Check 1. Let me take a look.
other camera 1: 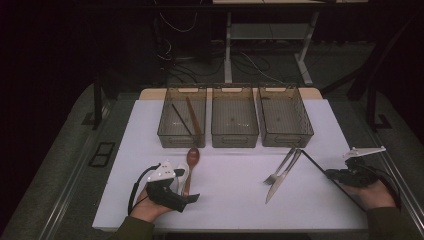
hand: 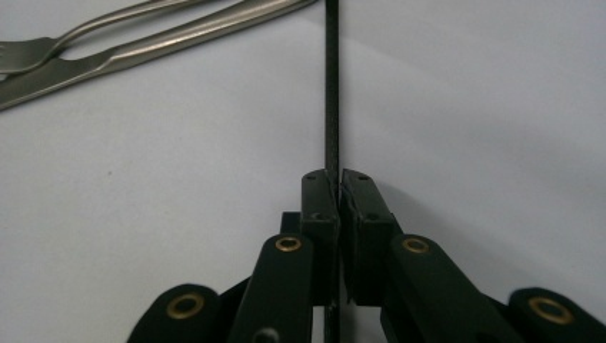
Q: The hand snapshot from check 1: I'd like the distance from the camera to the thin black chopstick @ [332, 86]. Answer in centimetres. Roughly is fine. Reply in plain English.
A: From the lens, the thin black chopstick @ [332, 86] is about 13 centimeters away.
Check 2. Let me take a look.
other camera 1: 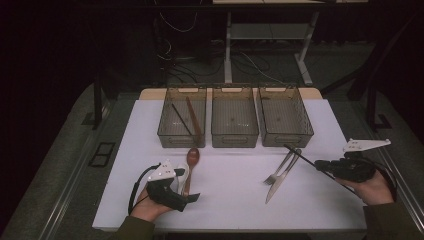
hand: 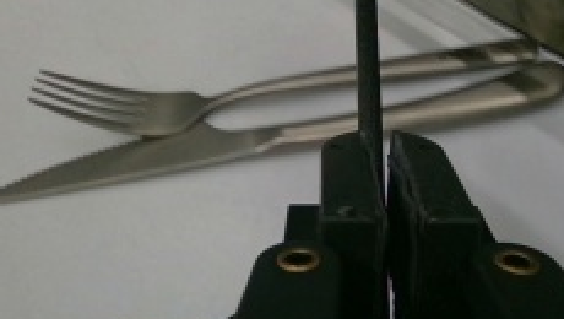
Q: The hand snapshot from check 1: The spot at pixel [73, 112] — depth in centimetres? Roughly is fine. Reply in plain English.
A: The estimated depth of the spot at pixel [73, 112] from the camera is 14 centimeters.
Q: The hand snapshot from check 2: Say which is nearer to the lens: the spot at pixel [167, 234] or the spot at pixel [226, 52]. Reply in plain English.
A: Of the spot at pixel [167, 234] and the spot at pixel [226, 52], the lower depth value goes to the spot at pixel [167, 234].
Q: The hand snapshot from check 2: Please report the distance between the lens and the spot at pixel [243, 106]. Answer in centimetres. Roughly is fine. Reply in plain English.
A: Looking through the camera, the spot at pixel [243, 106] is about 21 centimeters away.
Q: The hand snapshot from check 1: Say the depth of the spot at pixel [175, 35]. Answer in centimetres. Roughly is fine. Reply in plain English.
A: Measured from the camera, the spot at pixel [175, 35] is 15 centimeters away.
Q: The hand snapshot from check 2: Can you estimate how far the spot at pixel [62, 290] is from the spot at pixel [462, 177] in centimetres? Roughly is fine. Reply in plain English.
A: The segment joining the spot at pixel [462, 177] and the spot at pixel [62, 290] has a length of 14 centimeters.
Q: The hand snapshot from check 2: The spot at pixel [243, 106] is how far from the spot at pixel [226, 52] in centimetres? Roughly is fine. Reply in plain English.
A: The distance of the spot at pixel [226, 52] from the spot at pixel [243, 106] is about 3 centimeters.
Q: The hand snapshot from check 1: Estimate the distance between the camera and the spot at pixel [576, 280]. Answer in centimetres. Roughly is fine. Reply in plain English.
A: The camera sees the spot at pixel [576, 280] at a depth of 10 centimeters.
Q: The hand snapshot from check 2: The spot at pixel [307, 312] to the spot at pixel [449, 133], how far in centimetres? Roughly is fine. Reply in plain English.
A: The Euclidean distance from the spot at pixel [307, 312] to the spot at pixel [449, 133] measures 14 centimeters.
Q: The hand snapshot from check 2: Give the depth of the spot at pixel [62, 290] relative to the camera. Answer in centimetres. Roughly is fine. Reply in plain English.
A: The spot at pixel [62, 290] has a depth from the camera of 19 centimeters.
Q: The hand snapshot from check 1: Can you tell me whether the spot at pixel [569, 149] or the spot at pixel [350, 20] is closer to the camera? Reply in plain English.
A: Measured from the camera, the closer of the spot at pixel [569, 149] and the spot at pixel [350, 20] is the spot at pixel [569, 149].
